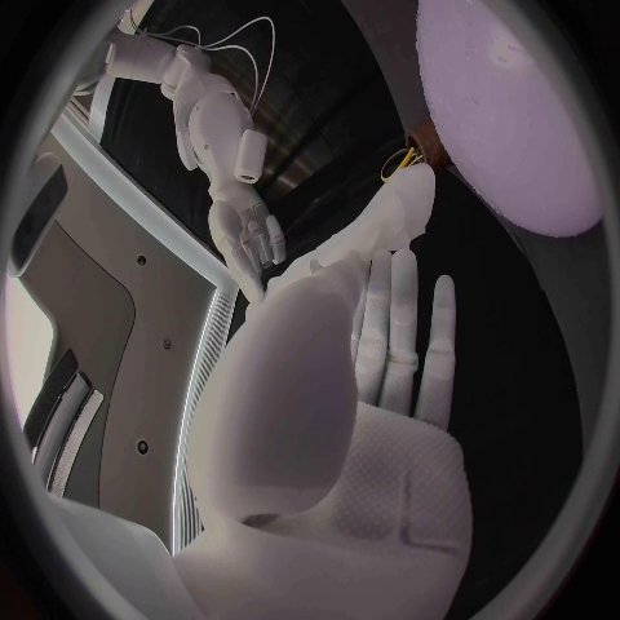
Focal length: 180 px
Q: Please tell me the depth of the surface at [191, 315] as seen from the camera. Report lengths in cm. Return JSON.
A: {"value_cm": 117.1}
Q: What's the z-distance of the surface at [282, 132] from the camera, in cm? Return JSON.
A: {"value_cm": 83.5}
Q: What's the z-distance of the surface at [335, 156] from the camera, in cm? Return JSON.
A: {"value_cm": 89.8}
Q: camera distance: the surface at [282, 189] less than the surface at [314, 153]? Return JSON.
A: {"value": false}
